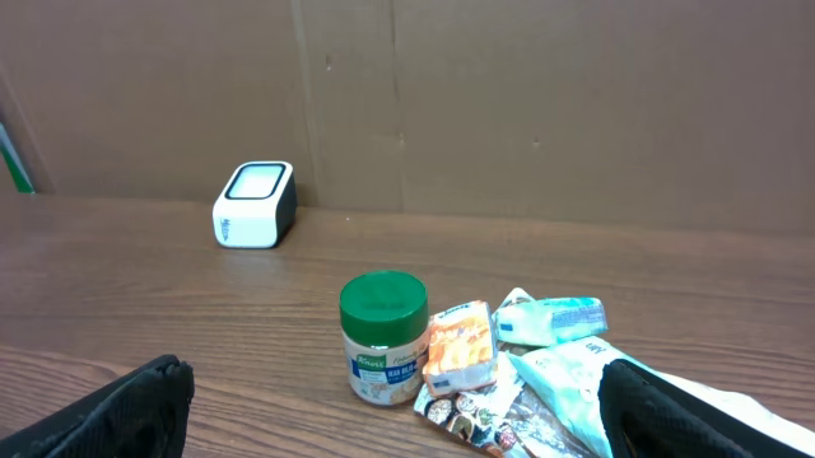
Is the orange Kleenex pack at (x=462, y=356) within a radius of 50 cm around the gripper fingertips? Answer yes or no. Answer: yes
From the wrist camera view, how far is the jar at (x=383, y=298) from the fingertips? Roughly is fine. Answer: 21 cm
